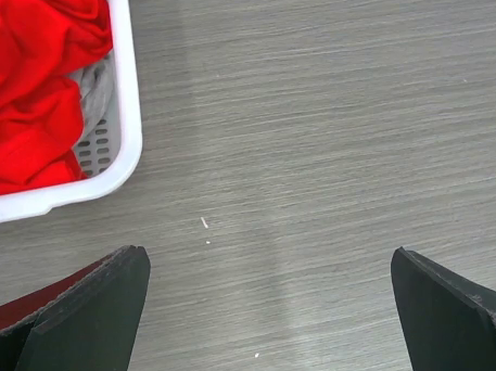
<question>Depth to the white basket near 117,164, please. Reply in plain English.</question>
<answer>The estimated depth of the white basket from the camera is 0.271 meters.</answer>
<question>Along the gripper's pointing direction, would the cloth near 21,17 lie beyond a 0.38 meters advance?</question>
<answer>no</answer>
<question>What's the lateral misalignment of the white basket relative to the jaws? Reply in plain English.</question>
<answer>Taken left-right from the claw, the white basket is located 0.099 meters left.</answer>
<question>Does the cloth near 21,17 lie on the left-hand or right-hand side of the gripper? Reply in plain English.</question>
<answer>To line up with the cloth near 21,17, the gripper must shift left.</answer>
